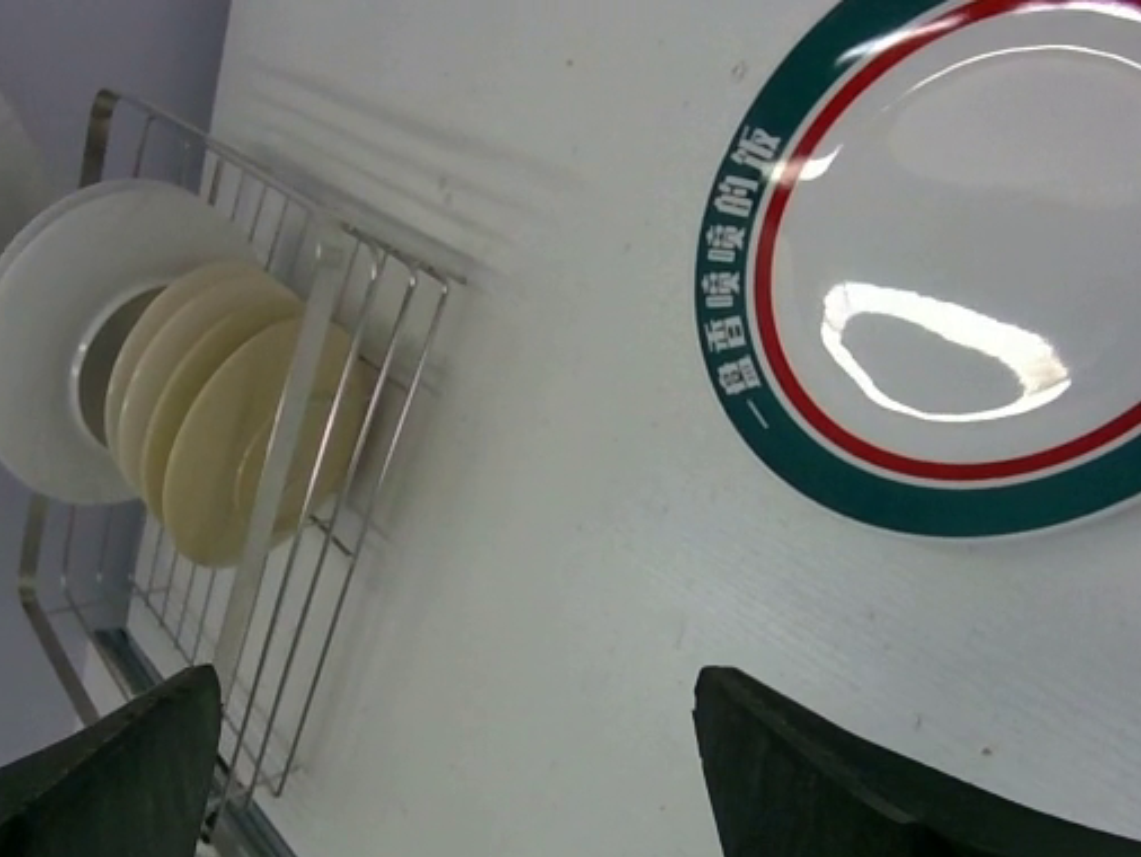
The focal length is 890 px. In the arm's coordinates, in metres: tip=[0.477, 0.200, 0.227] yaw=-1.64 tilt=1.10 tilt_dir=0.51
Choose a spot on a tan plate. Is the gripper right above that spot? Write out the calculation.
Tan plate: pixel (217, 461)
Spot straight below the gripper: (949, 609)
Offset right in the image ≈ -0.293 m
Offset up in the image ≈ 0.066 m
Image right, in the arm's axes = (cos(yaw), sin(yaw)) = (cos(-1.64), sin(-1.64)) = (-0.069, -0.998)
Image up, in the arm's axes = (-sin(yaw), cos(yaw)) = (0.998, -0.069)
Move = offset right × image right + offset up × image up = -0.293 × (-0.069, -0.998) + 0.066 × (0.998, -0.069) = (0.086, 0.288) m
New position = tip + move = (0.477, 0.200) + (0.086, 0.288) = (0.563, 0.488) m
Length of the move = √(0.086² + 0.288²) = 0.301 m
Lined up (within 0.02 m)? 0.301 ≥ 0.02, so no
